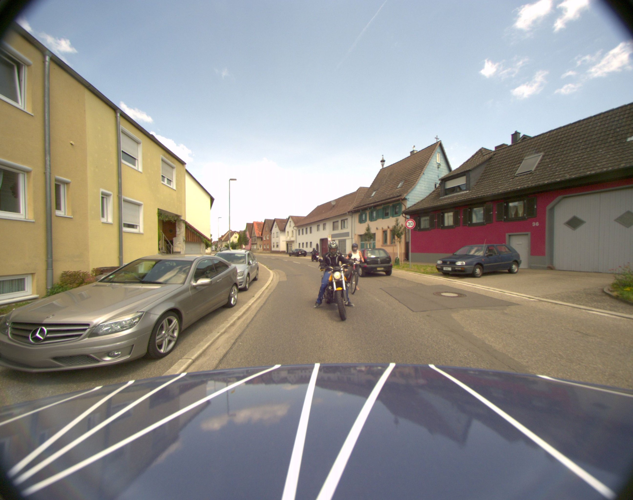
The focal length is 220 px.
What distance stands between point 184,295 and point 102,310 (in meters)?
1.04

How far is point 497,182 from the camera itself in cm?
1409

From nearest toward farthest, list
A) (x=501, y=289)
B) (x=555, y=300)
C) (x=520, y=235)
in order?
1. (x=555, y=300)
2. (x=501, y=289)
3. (x=520, y=235)

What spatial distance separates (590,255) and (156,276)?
17017 mm

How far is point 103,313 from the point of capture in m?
2.86

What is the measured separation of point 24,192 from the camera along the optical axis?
561 cm

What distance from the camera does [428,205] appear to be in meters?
17.6

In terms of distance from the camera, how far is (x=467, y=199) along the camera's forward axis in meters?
14.4

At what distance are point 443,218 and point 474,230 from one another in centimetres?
245

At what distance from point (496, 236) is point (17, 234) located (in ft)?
65.5

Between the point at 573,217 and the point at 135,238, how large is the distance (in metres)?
20.3

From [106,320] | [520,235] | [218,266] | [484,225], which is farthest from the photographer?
[484,225]

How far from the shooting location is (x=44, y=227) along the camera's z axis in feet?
19.3

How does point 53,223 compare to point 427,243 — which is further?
point 427,243

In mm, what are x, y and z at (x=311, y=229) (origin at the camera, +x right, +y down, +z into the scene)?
(-1127, -4262, 41643)

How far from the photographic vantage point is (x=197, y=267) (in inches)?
180

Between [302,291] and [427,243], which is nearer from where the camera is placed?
[302,291]

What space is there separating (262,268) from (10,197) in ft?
46.3

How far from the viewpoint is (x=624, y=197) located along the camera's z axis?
369 inches

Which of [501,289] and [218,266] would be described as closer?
[218,266]

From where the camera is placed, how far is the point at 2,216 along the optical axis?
5.41 m

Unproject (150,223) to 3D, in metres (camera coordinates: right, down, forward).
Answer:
(-7.96, -1.37, 10.61)

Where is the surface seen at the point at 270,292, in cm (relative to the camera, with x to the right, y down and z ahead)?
(-181, 156, 857)
